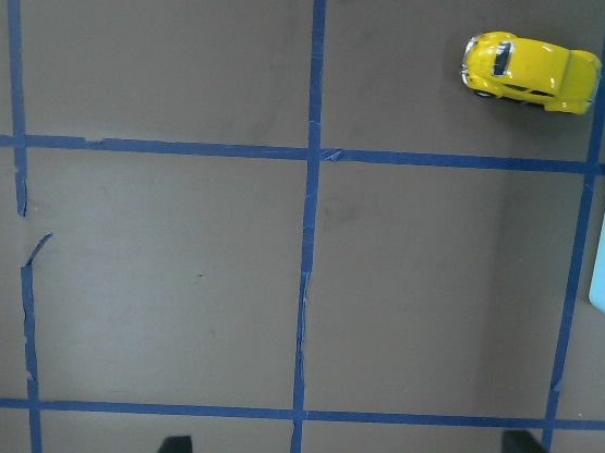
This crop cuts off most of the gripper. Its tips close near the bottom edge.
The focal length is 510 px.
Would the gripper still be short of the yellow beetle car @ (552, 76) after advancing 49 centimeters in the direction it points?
No.
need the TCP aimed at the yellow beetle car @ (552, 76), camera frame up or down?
Up.
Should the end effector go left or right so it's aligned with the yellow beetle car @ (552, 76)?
Right.
